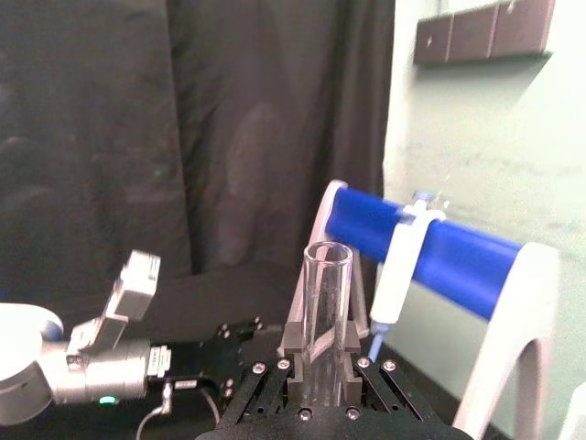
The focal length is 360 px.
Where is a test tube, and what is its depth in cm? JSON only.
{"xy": [332, 269], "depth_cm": 12.9}
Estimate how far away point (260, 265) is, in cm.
86.6
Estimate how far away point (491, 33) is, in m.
0.639
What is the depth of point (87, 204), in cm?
66.2
